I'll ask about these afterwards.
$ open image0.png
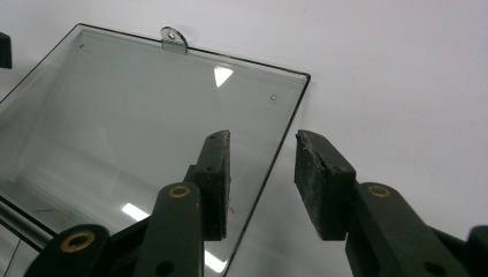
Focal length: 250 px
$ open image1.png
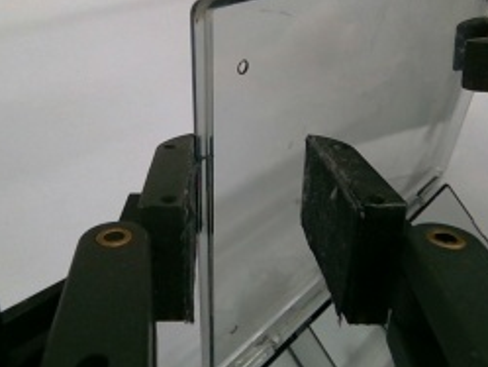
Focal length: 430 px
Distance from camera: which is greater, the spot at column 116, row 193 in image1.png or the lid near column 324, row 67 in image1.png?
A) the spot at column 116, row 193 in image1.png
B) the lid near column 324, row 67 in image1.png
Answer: A) the spot at column 116, row 193 in image1.png
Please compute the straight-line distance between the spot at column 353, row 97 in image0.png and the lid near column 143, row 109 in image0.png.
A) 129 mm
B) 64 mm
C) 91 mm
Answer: A) 129 mm
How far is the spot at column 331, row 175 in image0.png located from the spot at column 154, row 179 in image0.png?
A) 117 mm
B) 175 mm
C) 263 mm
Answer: A) 117 mm
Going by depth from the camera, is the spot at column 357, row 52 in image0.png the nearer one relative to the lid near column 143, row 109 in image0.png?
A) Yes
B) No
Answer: A) Yes
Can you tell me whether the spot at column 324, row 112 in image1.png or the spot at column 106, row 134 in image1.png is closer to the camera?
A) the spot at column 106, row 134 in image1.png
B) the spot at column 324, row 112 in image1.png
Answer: B) the spot at column 324, row 112 in image1.png
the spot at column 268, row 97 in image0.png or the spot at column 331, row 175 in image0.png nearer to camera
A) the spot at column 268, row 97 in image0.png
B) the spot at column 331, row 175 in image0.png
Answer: B) the spot at column 331, row 175 in image0.png
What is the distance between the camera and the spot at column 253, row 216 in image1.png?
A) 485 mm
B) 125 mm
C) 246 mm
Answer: B) 125 mm
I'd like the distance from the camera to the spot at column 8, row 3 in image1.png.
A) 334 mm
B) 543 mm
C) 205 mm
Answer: C) 205 mm
